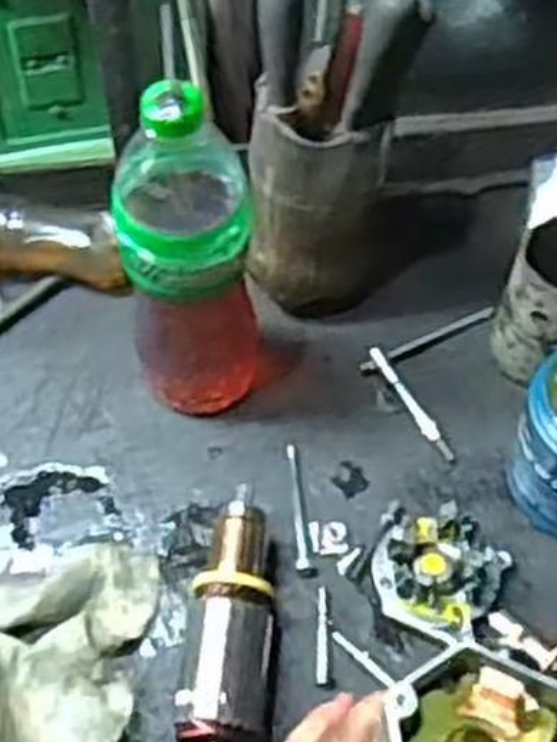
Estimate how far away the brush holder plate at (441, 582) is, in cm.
65.1
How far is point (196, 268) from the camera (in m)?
0.624
